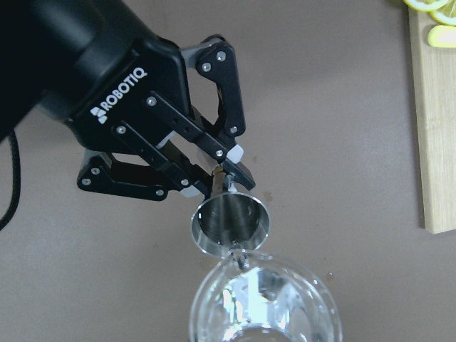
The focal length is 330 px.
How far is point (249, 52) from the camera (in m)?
0.38
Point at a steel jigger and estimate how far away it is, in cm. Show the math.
Position in the image: (229, 222)
Edges: (200, 204), (267, 236)
Span in pixels = sqrt((267 - 200)^2 + (236 - 204)^2) = 74 px
Actual span: about 4.7 cm
Depth = focal length * actual span / span in pixels = 330 * 4.7 / 74 = 21.0 cm
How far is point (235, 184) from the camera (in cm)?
20.2
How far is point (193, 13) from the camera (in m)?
0.36
